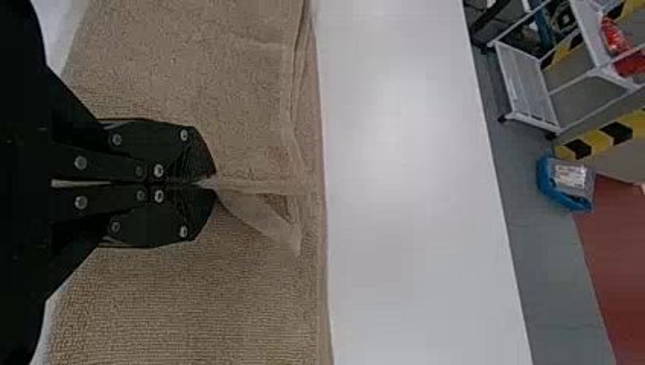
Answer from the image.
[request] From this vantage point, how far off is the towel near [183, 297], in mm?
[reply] Estimated at 215 mm.
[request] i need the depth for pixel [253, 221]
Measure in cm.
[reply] It's roughly 24.3 cm from the lens.
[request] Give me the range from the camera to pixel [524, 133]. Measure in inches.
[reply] It's 75.1 in away.
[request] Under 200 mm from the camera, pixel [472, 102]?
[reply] No
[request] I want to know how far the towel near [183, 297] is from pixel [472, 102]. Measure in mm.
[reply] Approximately 391 mm.
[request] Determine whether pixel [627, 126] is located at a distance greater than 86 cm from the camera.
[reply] Yes
